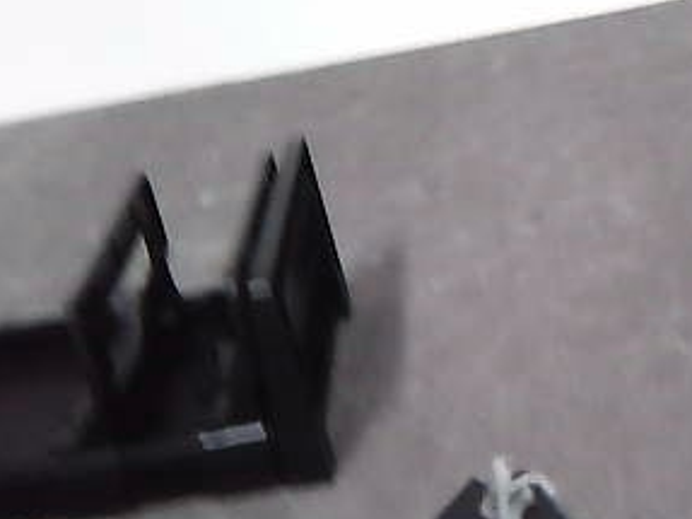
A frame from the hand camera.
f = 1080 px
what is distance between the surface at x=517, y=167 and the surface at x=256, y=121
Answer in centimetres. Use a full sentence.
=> The straight-line distance between the surface at x=517, y=167 and the surface at x=256, y=121 is 20.9 centimetres.
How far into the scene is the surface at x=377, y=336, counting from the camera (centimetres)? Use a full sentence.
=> The distance between the camera and the surface at x=377, y=336 comes out to 45.0 centimetres.
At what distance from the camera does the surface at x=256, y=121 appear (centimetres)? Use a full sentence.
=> Relative to the camera, the surface at x=256, y=121 sits at a depth of 70.7 centimetres.
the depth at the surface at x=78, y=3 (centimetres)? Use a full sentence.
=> From where the picture was taken, the surface at x=78, y=3 is about 76.9 centimetres away.
